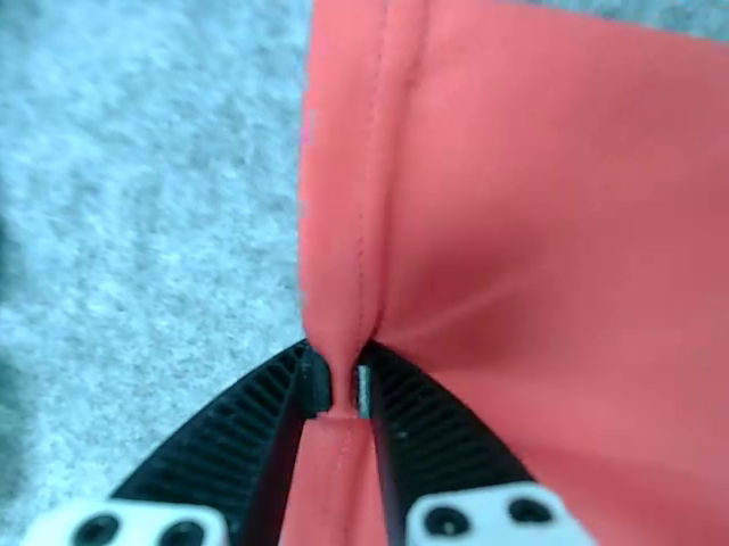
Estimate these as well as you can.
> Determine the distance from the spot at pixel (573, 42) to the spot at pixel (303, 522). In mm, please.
128
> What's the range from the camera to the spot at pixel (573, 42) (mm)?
90
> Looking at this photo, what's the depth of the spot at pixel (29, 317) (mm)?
116
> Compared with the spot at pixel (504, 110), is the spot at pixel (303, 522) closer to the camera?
No.
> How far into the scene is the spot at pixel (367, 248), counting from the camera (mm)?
107
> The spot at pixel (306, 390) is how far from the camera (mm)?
116
